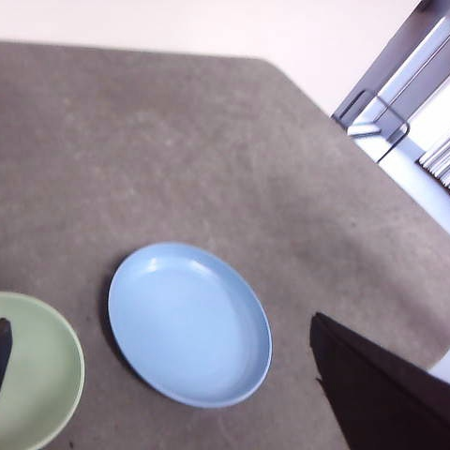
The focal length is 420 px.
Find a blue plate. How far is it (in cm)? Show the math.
Position in the image: (189, 322)
Edge pixels: (125, 260), (255, 390)
Apparent span = √((255 - 125)² + (390 - 260)²) = 184 px
Physical span ≈ 19.8 cm
Distance = focal length · physical span / apparent span = 420 · 19.8 / 184 = 45.2 cm
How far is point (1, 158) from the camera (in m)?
0.551
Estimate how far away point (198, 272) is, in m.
0.542
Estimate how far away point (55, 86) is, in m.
0.702
